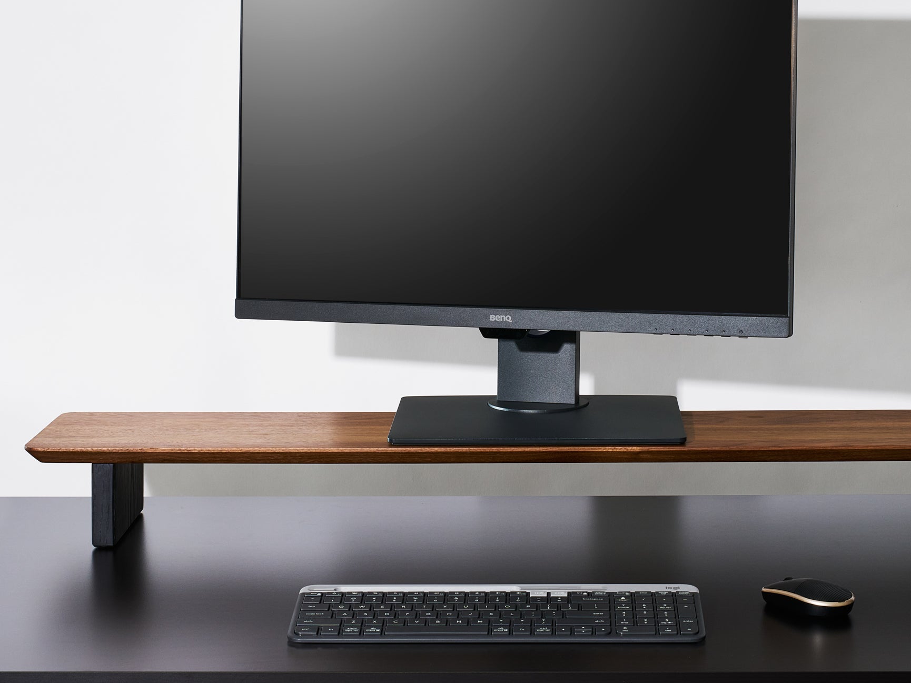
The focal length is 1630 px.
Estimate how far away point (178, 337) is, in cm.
194.9
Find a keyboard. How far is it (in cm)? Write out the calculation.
Pixel: (498, 614)
Endpoints: (295, 614), (702, 614)
Size in pixels = 702 - 295 = 407 px
Actual size ≈ 36.9 cm
Distance = focal length · actual size / size in pixels = 1630 · 36.9 / 407 = 147.8 cm
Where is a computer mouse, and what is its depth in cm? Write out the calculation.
Pixel: (808, 597)
Endpoints: (760, 592), (853, 602)
Size in pixels = √((853 - 760)² + (602 - 592)²) = 94 px
Actual size ≈ 8.6 cm
Distance = focal length · actual size / size in pixels = 1630 · 8.6 / 94 = 149.1 cm
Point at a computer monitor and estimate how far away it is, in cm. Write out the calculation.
Pixel: (520, 177)
Endpoints: (239, 160), (792, 190)
Size in pixels = √((792 - 239)² + (190 - 160)²) = 554 px
Actual size ≈ 56.4 cm
Distance = focal length · actual size / size in pixels = 1630 · 56.4 / 554 = 165.9 cm
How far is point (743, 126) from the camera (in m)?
1.629
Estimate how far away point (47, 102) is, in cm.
192.9
